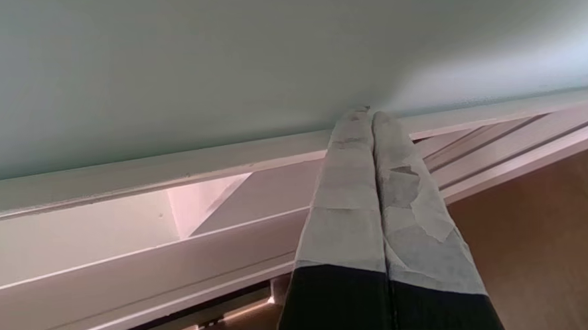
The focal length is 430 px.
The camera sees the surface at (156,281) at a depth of 85 cm.
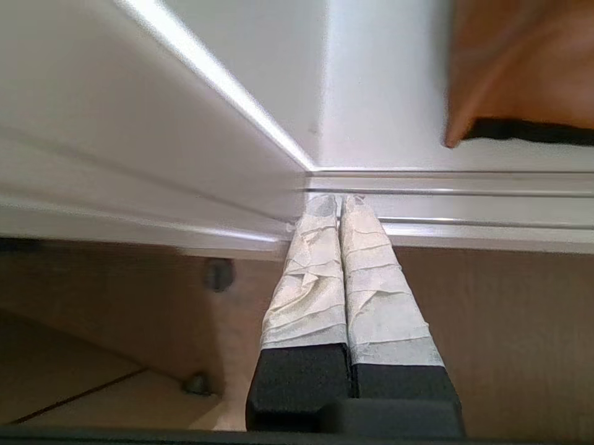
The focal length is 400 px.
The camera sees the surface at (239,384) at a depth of 68 cm.
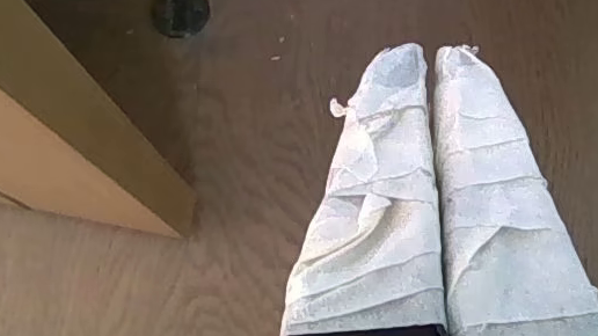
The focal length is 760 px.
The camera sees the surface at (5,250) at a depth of 75 cm.
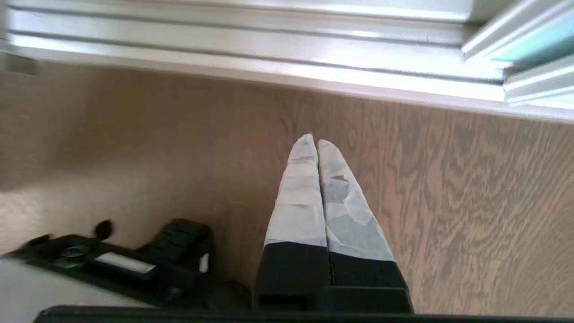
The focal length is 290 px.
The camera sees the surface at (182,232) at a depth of 46 cm.
